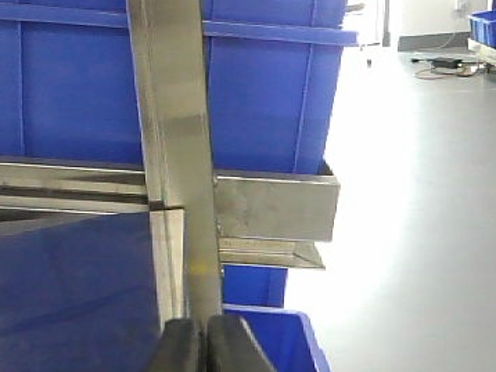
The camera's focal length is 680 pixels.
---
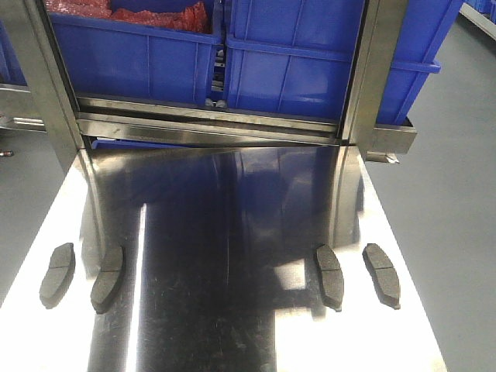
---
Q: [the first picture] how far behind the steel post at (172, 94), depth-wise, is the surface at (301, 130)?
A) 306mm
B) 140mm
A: B) 140mm
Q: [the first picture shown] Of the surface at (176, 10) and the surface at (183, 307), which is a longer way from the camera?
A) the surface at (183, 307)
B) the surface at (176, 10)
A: B) the surface at (176, 10)
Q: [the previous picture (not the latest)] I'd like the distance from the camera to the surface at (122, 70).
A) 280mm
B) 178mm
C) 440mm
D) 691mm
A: D) 691mm
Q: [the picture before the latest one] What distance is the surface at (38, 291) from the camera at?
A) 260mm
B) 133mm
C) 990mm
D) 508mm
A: D) 508mm
